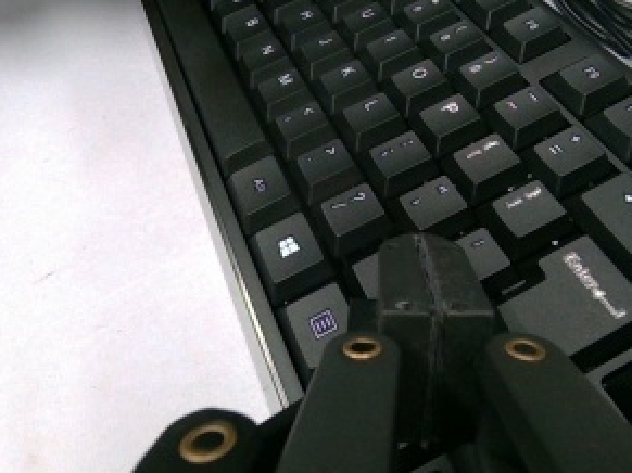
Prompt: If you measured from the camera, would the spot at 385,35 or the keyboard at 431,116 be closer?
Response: The keyboard at 431,116.

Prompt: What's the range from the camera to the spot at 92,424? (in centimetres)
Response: Around 13.1cm.

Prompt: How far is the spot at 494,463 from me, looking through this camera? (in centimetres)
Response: Around 6.4cm.

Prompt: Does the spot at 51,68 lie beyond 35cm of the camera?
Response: No.

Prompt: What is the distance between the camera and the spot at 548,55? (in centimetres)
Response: Around 13.9cm.

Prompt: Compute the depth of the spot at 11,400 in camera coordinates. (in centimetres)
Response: Around 14.2cm.

